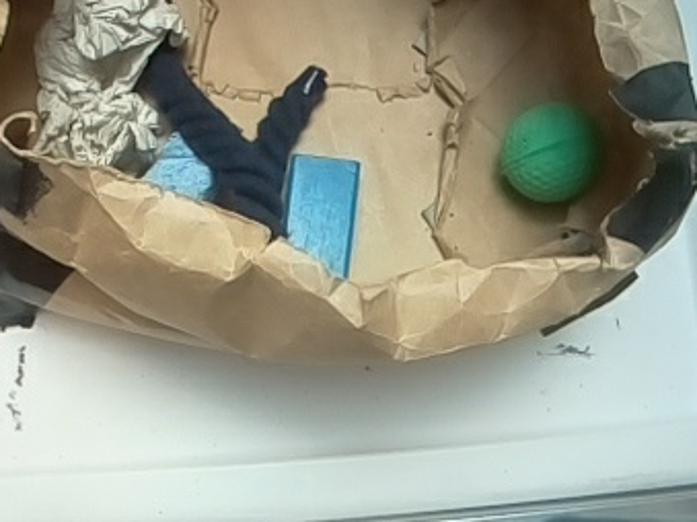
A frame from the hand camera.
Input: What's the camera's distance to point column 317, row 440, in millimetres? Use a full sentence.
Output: Point column 317, row 440 sits 278 mm from the camera.
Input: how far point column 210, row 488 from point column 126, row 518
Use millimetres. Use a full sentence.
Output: distance from point column 210, row 488 to point column 126, row 518 is roughly 37 mm
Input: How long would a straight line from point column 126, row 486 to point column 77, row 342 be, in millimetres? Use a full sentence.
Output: Point column 126, row 486 and point column 77, row 342 sit about 64 mm from each other.
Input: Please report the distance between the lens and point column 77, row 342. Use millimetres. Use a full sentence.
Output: As far as I can tell, point column 77, row 342 is 272 mm from the camera.
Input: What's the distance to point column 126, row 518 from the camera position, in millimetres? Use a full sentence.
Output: Point column 126, row 518 lies at roughly 260 mm from the camera.
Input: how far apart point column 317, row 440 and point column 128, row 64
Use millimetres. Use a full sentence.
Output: The straight-line distance between point column 317, row 440 and point column 128, row 64 is 173 mm.
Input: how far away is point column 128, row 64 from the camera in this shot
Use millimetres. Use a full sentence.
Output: The depth of point column 128, row 64 is 275 mm.
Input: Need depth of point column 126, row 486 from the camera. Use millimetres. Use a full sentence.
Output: Point column 126, row 486 is at a depth of 262 mm.
